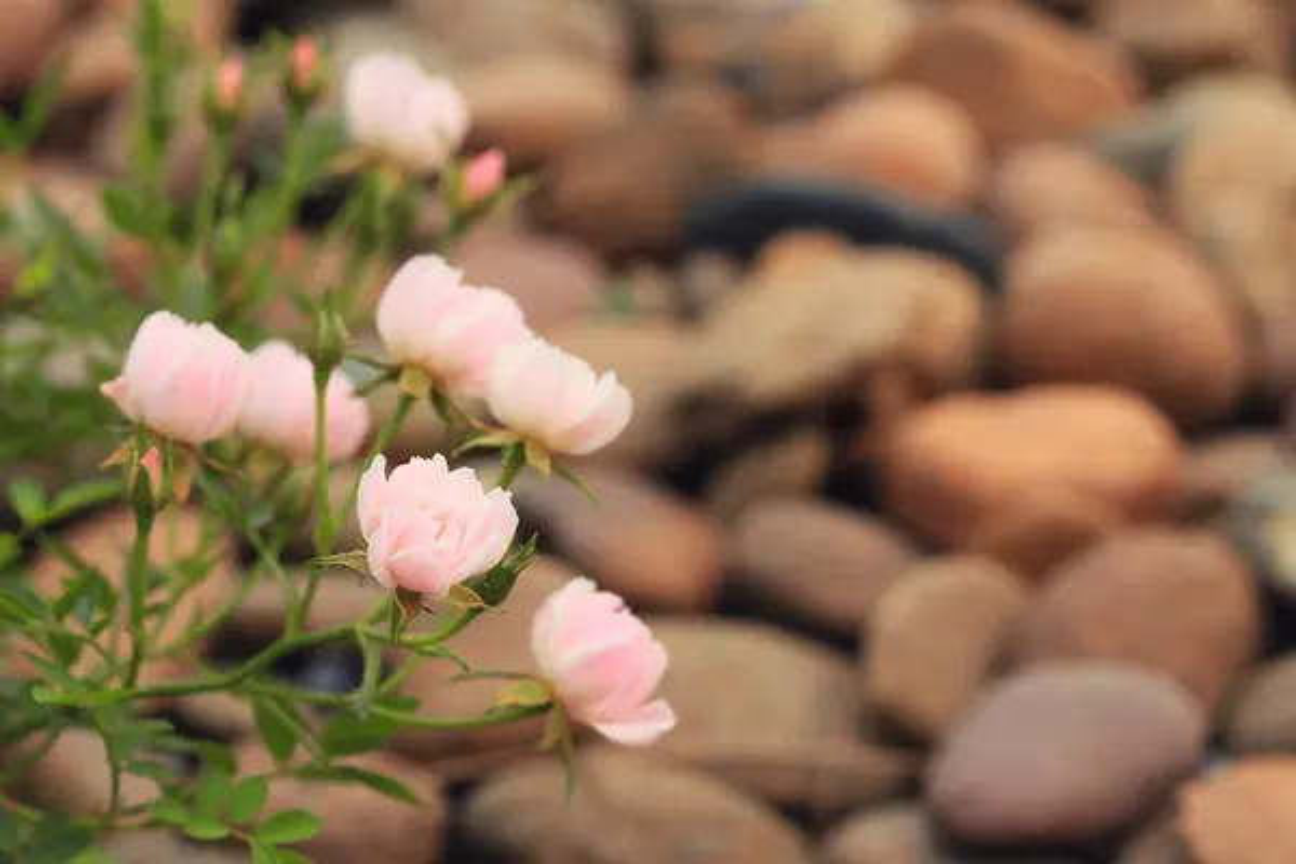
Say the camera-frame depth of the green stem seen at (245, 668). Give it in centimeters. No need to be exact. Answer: 59 cm
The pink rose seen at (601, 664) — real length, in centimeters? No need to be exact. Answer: 3 cm
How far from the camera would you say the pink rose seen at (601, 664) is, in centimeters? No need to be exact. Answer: 57 cm
